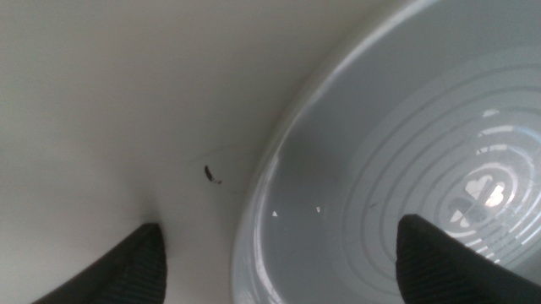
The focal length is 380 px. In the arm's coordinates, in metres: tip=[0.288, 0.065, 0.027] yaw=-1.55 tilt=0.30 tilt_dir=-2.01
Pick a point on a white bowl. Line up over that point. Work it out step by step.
White bowl: at (407, 138)
Going straight down, the gripper lands at: (278, 240)
Error right in the image ≈ 0.042 m
Error up in the image ≈ 0.030 m
Image right, in the arm's axes = (cos(yaw), sin(yaw)) = (cos(-1.55), sin(-1.55)) = (0.021, -1.000)
Image up, in the arm's axes = (-sin(yaw), cos(yaw)) = (1.000, 0.021)
Move = error right × image right + error up × image up = 0.042 × (0.021, -1.000) + 0.030 × (1.000, 0.021) = (0.031, -0.041) m
Goal = tip + move = (0.288, 0.065) + (0.031, -0.041) = (0.319, 0.024) m
Length of the move = √(0.031² + (-0.041)²) = 0.051 m
Lined up to begin with (within 0.02 m)? 0.051 ≥ 0.02, so no
